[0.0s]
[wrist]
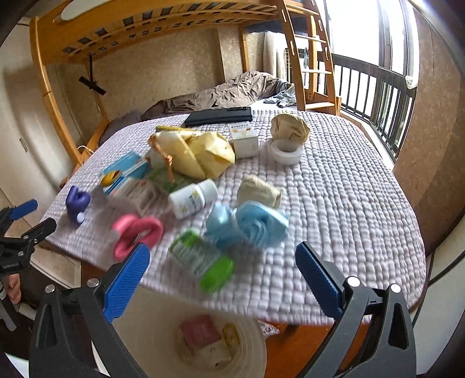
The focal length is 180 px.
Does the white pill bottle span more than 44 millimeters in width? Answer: No
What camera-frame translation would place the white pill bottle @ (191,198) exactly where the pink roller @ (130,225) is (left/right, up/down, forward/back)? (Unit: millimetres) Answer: 64 left, then 28 down, then 22 back
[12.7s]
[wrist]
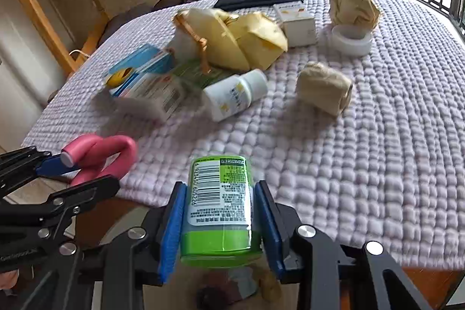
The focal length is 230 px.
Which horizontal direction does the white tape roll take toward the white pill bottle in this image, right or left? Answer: left
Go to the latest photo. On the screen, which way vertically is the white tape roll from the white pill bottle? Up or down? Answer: up
